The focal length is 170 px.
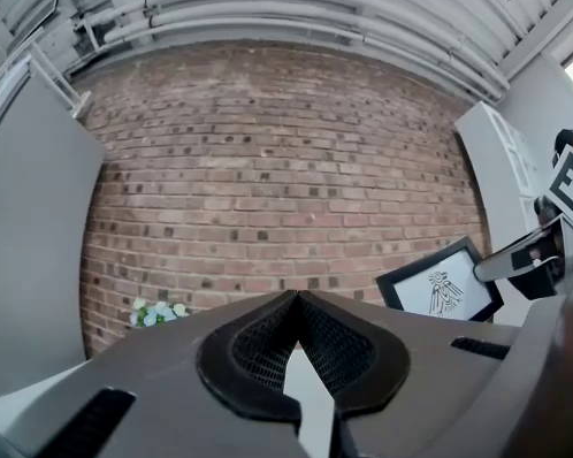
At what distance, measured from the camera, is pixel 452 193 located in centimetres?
74.9

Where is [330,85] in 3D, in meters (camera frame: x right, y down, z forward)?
(0.249, -0.812, 0.779)

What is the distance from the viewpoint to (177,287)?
572 millimetres

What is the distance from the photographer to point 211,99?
69.5 centimetres

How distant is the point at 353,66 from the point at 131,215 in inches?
60.92

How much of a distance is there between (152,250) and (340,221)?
73.2 cm

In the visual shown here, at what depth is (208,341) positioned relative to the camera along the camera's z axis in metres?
0.059

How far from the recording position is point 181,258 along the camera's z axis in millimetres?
588

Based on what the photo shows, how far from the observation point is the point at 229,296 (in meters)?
0.587

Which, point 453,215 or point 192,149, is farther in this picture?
point 453,215

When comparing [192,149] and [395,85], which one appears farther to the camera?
[395,85]

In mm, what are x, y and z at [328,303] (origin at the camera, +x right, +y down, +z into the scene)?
(22, 41, 91)

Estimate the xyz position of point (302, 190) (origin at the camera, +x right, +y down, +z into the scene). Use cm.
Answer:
(6.1, -15.1, 66.7)

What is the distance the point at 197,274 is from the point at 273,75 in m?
1.058

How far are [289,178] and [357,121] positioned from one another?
19.82 inches

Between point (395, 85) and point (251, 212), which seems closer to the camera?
point (251, 212)

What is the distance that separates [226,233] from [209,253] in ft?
0.309

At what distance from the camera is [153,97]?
2.204 feet

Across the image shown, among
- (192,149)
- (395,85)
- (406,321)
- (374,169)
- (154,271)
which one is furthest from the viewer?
(395,85)

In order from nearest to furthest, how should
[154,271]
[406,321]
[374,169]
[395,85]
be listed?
1. [406,321]
2. [154,271]
3. [374,169]
4. [395,85]

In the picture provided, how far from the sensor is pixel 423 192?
28.56 inches

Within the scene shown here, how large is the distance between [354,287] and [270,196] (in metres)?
0.473

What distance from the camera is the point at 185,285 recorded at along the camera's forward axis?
0.576 meters
